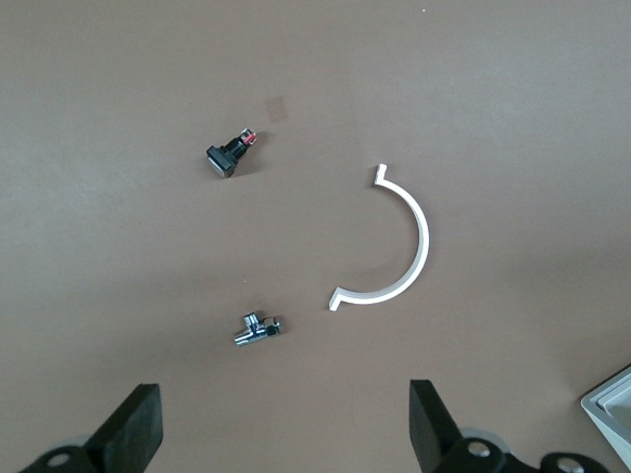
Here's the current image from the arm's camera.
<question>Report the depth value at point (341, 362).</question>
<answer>About 22.2 inches.</answer>
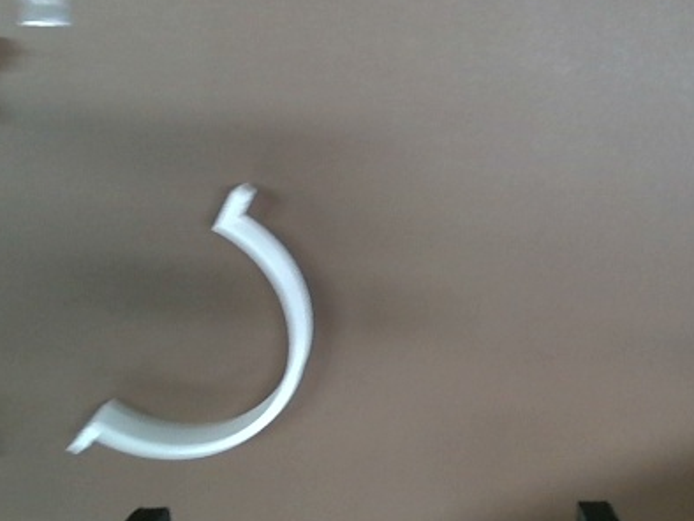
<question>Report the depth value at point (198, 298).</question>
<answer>About 16.8 inches.</answer>
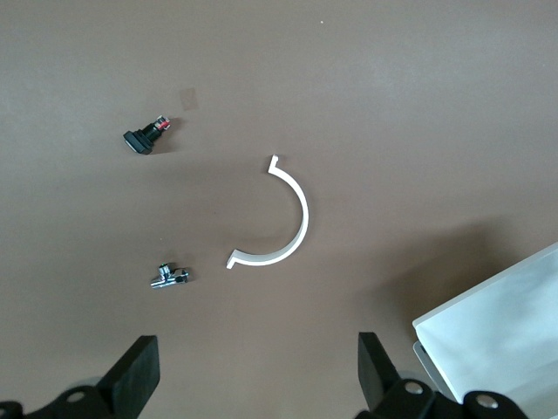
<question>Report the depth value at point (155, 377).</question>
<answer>About 5.9 inches.</answer>
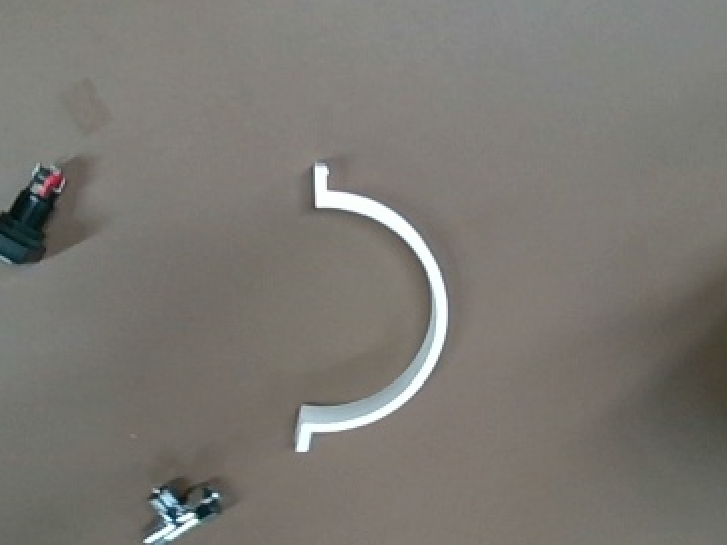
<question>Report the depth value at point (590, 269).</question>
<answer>About 20.8 inches.</answer>
